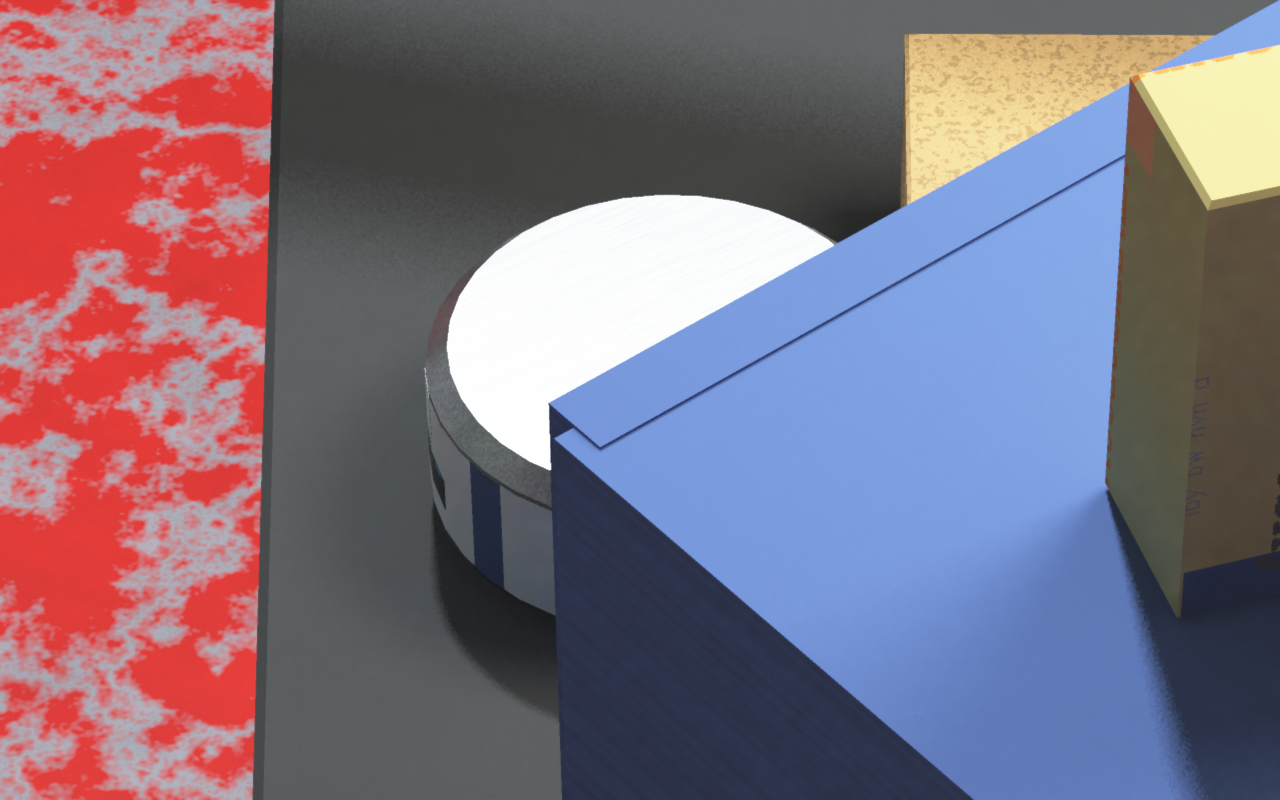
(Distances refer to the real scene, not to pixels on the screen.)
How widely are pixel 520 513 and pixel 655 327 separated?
0.04m

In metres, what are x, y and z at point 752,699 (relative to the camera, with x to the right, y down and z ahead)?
(0.015, 0.040, 0.736)

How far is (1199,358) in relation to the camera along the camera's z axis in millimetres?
689

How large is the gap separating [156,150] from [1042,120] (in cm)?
147.1

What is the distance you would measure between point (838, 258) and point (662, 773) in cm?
7.7

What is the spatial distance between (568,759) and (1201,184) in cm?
16.2

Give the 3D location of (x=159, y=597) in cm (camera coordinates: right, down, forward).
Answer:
(-19.5, 8.0, 221.7)

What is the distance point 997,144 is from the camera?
97.6 centimetres

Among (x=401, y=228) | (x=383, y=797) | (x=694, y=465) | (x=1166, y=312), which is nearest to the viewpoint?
(x=1166, y=312)

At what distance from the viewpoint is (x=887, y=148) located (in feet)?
3.42

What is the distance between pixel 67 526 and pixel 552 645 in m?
1.32

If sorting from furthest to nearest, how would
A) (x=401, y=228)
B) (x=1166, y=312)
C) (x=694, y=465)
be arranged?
1. (x=401, y=228)
2. (x=694, y=465)
3. (x=1166, y=312)

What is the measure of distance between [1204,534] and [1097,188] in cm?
8.9

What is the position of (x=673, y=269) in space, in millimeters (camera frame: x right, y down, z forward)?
(6, -23, 963)

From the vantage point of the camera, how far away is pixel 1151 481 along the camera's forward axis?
28.29 inches

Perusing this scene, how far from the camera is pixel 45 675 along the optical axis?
218.5cm

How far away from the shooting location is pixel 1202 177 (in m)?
0.68

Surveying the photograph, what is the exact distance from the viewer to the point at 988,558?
2.396ft

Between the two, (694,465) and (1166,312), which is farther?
(694,465)

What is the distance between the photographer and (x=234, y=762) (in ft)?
7.05

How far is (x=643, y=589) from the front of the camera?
74.7 centimetres

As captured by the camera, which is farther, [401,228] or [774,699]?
[401,228]
